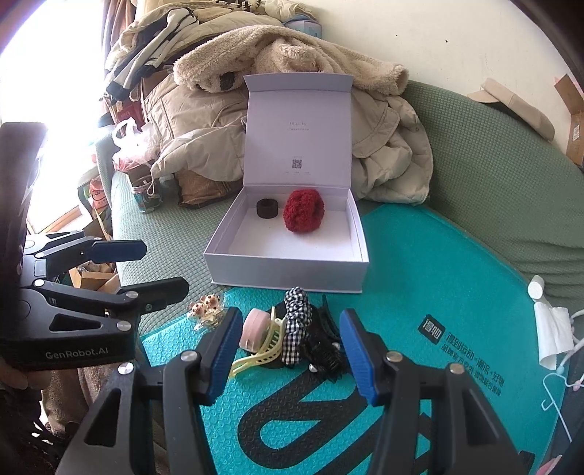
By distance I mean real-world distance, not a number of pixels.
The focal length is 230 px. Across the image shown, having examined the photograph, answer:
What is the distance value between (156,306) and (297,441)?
19.6cm

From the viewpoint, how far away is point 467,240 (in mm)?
406

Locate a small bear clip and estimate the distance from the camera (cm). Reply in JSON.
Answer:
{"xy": [204, 305], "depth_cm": 25.6}

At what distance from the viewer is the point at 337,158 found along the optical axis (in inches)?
16.89

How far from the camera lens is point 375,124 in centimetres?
47.7

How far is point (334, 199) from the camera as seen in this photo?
461 millimetres

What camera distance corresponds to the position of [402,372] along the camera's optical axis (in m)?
0.065

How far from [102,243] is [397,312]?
0.358 metres

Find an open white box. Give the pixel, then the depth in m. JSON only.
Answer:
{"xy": [288, 268], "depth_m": 0.295}

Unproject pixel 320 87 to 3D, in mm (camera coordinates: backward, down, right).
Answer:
(-388, -360, 67)

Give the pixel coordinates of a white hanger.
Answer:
(578,345)

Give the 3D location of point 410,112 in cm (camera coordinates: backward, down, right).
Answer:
(-39.6, -33.1, 28.6)

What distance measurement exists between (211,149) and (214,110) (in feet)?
0.398

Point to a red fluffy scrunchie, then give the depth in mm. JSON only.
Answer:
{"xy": [303, 210], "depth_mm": 381}

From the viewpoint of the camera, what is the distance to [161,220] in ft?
1.550

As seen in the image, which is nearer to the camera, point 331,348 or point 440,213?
point 331,348

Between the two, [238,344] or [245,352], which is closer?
[238,344]

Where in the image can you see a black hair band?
(267, 208)

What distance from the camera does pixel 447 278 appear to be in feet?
1.081

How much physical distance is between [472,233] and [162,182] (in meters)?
0.960

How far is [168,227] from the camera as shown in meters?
0.454

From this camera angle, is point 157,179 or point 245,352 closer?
point 245,352

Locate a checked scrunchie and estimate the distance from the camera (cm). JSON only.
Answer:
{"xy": [295, 329], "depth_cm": 24.5}
